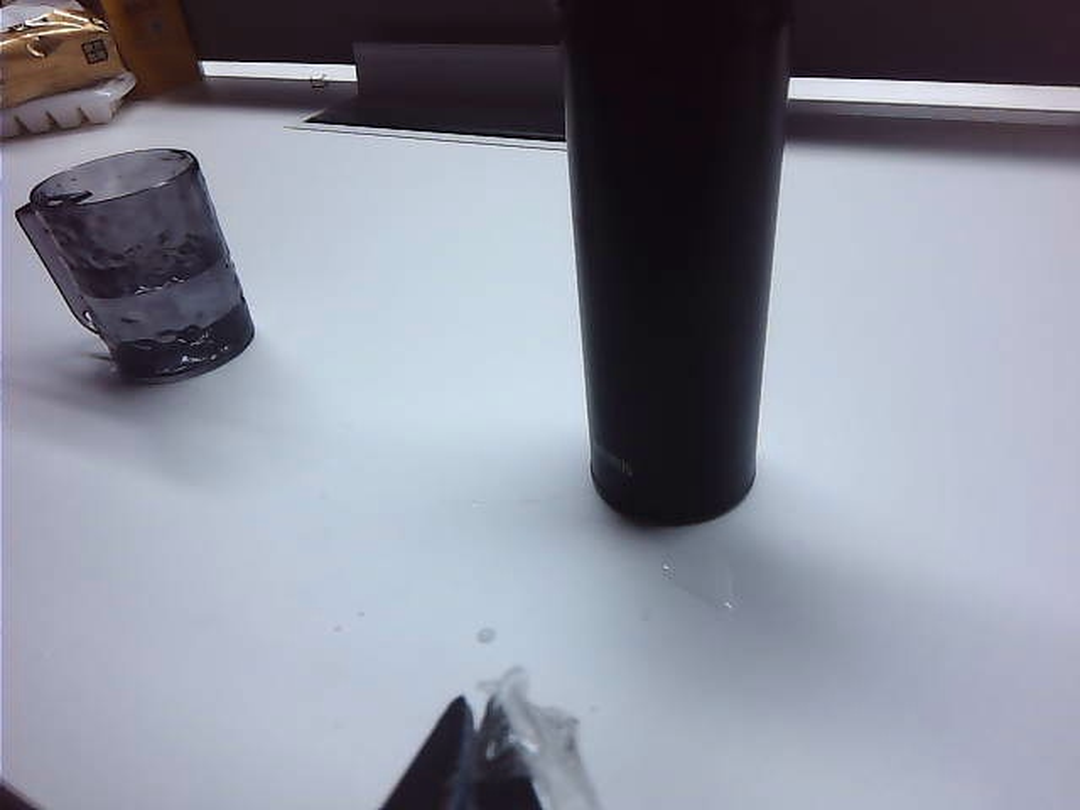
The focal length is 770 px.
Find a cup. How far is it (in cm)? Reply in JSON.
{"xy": [122, 228], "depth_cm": 35.5}
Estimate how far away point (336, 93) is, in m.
0.871
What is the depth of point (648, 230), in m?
0.222
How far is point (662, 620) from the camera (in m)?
0.254
